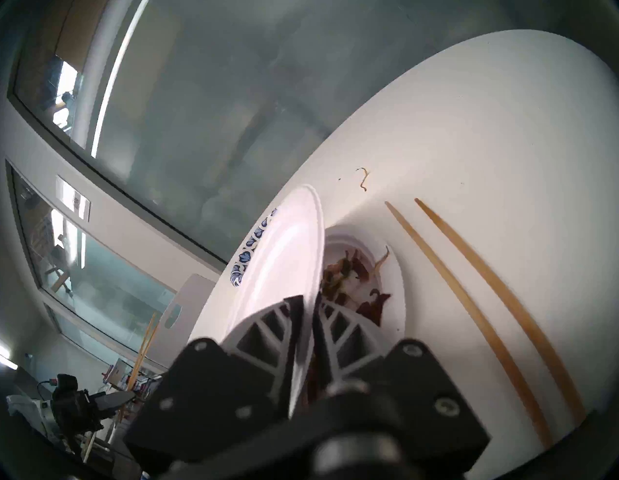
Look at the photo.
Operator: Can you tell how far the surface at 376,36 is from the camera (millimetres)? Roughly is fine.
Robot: About 602 mm.
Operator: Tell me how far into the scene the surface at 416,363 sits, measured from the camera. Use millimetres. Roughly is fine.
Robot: About 68 mm.
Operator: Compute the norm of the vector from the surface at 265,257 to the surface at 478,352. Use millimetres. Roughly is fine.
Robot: About 219 mm.
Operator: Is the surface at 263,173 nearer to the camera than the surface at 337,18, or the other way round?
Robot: The surface at 337,18.
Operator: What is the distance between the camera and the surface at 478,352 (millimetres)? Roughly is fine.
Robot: About 103 mm.
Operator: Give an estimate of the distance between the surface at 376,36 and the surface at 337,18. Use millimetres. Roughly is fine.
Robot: About 127 mm.
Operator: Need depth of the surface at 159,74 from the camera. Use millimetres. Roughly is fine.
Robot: About 741 mm.
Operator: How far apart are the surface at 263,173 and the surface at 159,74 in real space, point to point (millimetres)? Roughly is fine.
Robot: About 544 mm.
